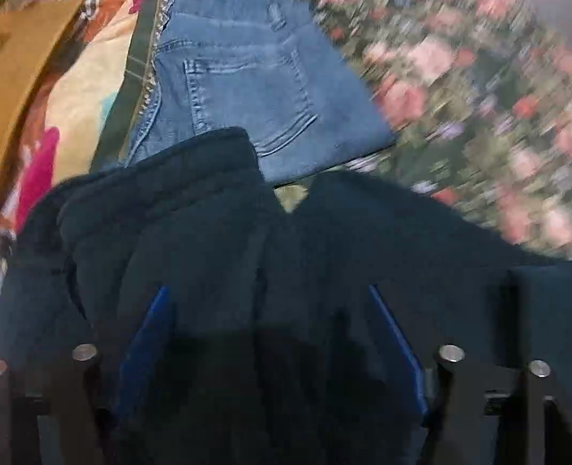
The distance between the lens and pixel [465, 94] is 9.6 in.
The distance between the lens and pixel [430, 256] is 6.5 in.
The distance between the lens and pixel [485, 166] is 8.9 in.
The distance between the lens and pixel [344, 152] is 9.5 in.
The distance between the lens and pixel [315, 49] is 11.8 in.
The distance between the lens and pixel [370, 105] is 9.8 in.
